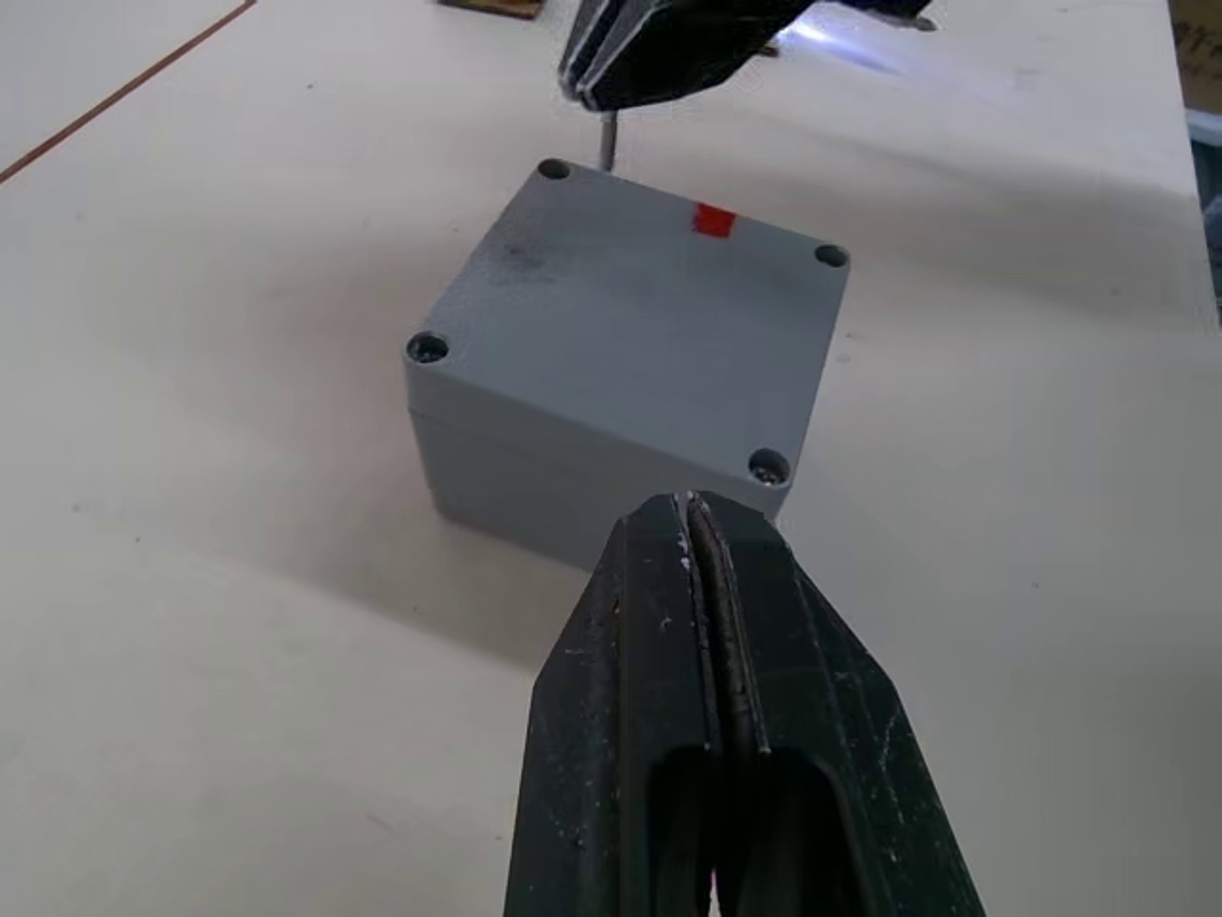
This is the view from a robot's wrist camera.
Give me the depth of the box near (621, 352). [cm]
around 14.3 cm

Would a 10 cm slot accommodate the box near (621, 352) widthwise?
yes

